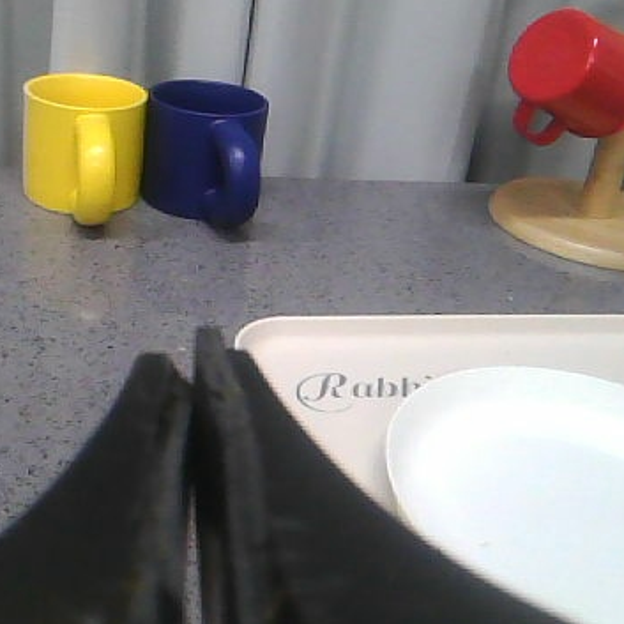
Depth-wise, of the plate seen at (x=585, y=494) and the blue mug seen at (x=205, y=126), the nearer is the plate.
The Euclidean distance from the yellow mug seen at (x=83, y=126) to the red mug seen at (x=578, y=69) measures 12.6 inches.
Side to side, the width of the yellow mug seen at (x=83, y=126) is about 3.3 inches.
